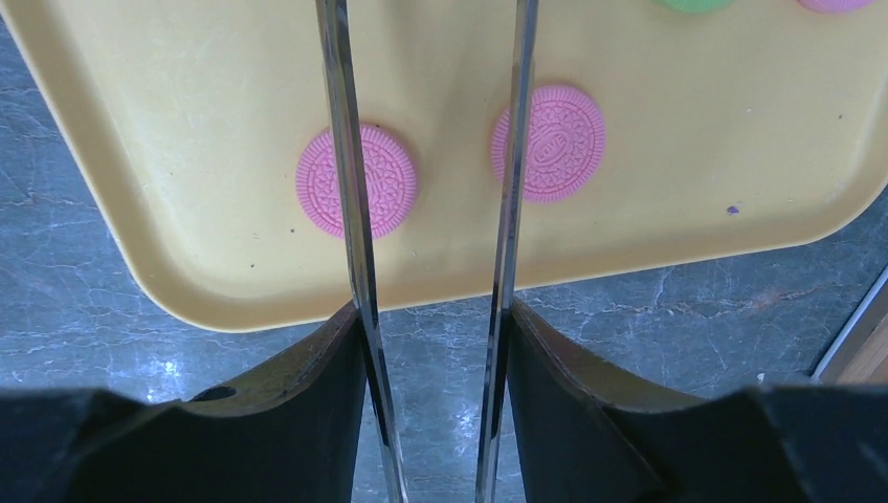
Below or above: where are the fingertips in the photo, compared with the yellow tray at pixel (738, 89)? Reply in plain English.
In the photo, the fingertips are below the yellow tray at pixel (738, 89).
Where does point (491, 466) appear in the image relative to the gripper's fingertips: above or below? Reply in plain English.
Point (491, 466) appears below the gripper's fingertips in the image.
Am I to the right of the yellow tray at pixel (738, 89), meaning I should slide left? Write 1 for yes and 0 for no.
0
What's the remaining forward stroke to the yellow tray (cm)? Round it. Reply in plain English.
In the gripper's forward direction, the gap from the tips to the yellow tray measures 8 cm.
